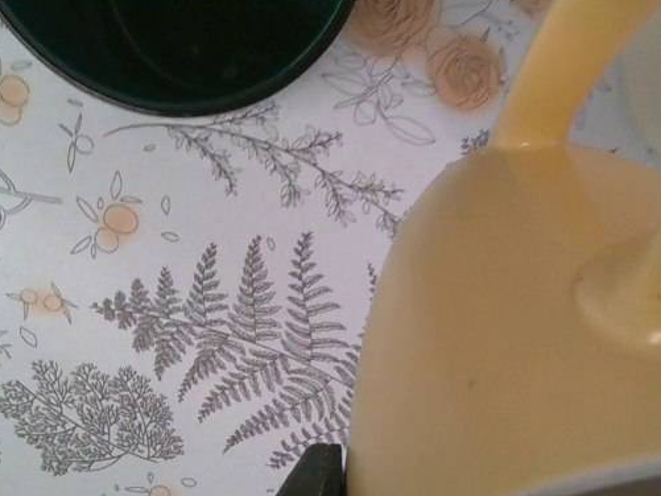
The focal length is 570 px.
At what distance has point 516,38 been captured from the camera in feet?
0.715

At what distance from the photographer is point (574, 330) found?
0.069 m

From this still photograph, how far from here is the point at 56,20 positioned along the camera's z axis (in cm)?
14.3

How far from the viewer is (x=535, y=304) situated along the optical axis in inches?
2.97

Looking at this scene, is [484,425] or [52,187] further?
[52,187]

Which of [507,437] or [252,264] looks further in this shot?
[252,264]

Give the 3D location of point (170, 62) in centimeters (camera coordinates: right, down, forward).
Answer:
(-5.6, -6.5, 20.5)

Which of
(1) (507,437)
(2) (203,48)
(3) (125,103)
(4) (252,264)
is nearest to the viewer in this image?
(1) (507,437)

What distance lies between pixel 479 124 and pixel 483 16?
0.132ft

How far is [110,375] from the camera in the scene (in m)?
0.236

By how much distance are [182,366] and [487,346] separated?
0.614 feet

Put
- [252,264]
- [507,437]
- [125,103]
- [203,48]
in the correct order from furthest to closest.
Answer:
[252,264] → [203,48] → [125,103] → [507,437]

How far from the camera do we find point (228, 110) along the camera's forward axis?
0.446 ft

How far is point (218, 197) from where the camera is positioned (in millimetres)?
224

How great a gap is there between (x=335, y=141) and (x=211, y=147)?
1.86 inches

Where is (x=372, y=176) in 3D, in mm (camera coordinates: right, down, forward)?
(17, -28, 225)

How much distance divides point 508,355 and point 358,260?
163 mm

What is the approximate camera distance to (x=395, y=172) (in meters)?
0.226

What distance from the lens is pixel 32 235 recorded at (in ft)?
0.731

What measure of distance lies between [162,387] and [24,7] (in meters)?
0.154

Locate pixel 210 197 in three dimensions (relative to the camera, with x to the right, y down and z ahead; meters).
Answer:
(-0.046, -0.019, 0.224)

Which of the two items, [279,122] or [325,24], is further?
[279,122]

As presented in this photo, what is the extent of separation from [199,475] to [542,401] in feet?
0.718
